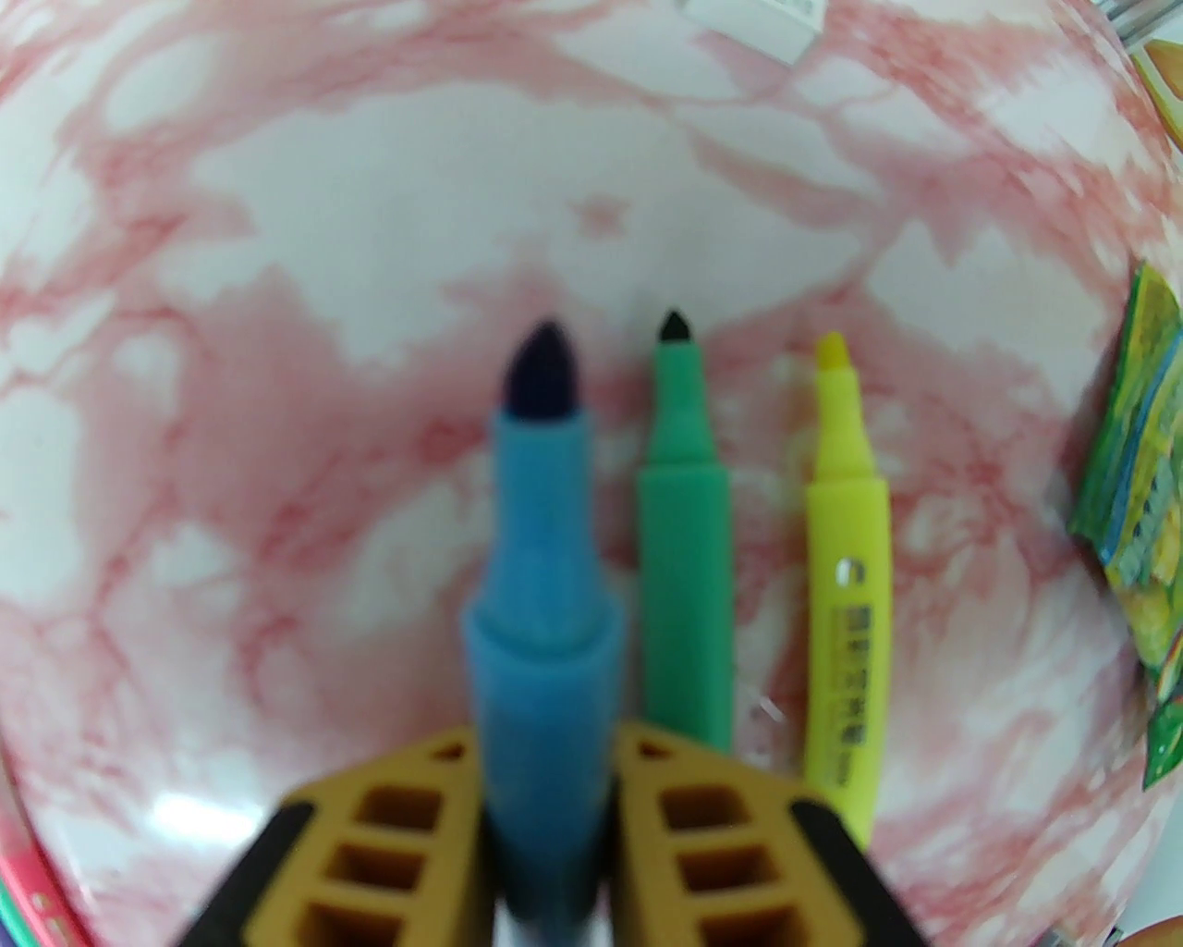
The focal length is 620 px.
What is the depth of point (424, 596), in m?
0.096
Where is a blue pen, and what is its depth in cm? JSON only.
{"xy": [546, 574], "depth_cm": 5.8}
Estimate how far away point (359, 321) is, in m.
0.098
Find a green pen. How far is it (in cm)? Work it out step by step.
Pixel: (687, 555)
Edge pixels: (638, 532), (732, 530)
Size in pixels = sqrt((732 - 638)^2 + (532 - 530)^2) = 94 px
True size ≈ 1.5 cm
Distance from the camera = focal length * true size / size in pixels = 620 * 1.5 / 94 = 9.9 cm
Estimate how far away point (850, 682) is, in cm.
9.2
